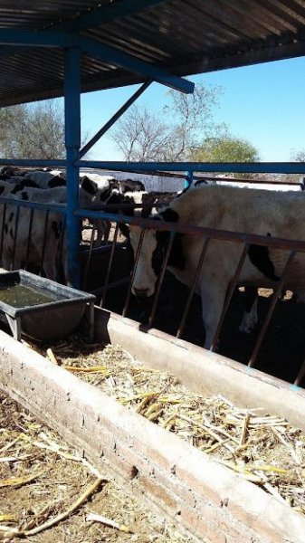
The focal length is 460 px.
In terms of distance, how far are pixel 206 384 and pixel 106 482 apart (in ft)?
3.27

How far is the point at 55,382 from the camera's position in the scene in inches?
113

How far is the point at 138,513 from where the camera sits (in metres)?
2.34

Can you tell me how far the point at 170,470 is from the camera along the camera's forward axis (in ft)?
7.17

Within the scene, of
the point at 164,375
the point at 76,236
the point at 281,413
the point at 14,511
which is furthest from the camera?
the point at 76,236

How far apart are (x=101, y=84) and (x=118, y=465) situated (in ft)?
17.4

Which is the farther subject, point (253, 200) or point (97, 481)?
point (253, 200)

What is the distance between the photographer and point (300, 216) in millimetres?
4344

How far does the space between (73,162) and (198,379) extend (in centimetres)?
278

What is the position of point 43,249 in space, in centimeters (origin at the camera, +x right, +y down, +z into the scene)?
(-142, -29, 598)

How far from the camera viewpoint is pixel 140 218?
4.13 m

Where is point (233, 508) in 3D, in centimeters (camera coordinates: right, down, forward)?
(34, 99, 190)

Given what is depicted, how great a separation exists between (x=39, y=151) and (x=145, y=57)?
41.8m

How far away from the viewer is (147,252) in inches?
182

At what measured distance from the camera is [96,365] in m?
3.72

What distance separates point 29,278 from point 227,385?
2444 mm

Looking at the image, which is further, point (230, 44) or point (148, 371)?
point (230, 44)

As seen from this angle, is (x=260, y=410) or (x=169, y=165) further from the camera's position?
(x=169, y=165)

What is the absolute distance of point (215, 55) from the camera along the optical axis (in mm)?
4797

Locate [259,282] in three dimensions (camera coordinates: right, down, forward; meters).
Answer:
(1.11, 0.12, 4.74)

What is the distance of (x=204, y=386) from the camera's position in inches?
127

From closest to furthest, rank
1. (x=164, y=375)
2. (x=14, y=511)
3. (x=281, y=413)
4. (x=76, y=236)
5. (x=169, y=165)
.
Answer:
(x=14, y=511)
(x=281, y=413)
(x=164, y=375)
(x=169, y=165)
(x=76, y=236)

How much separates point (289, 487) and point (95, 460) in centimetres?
109
